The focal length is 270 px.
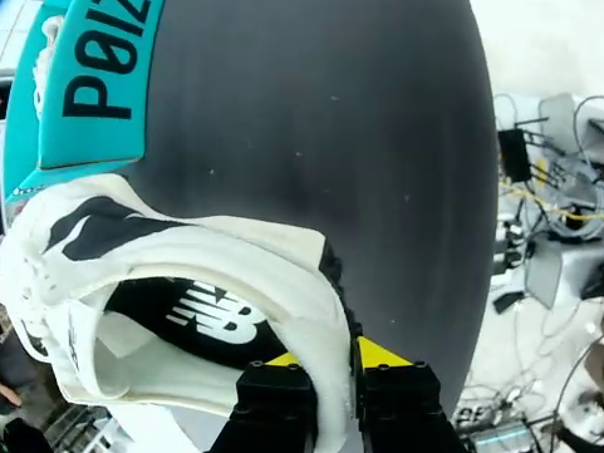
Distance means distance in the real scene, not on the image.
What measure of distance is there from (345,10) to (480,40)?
14.3 cm

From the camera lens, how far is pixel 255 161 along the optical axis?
0.261 metres

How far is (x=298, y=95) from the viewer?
0.778 feet

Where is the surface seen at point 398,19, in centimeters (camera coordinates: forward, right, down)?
(19.4, 8.7, -21.3)

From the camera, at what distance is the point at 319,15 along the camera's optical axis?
0.212m

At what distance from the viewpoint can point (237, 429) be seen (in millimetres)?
58

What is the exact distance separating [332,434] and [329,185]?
0.208 m

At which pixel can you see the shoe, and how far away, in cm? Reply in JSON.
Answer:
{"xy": [163, 264], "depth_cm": 8.4}

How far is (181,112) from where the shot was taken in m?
0.270

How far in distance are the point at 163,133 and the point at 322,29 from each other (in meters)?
0.215

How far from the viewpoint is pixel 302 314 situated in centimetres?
9.0

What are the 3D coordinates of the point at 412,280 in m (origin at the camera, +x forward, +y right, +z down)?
(0.249, 0.112, 0.055)

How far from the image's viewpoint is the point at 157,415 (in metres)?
0.275

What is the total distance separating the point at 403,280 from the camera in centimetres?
25.2

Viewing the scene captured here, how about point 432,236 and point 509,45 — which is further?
point 509,45

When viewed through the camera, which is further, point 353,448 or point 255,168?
point 353,448

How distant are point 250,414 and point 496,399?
1793mm

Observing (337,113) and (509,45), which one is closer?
(337,113)
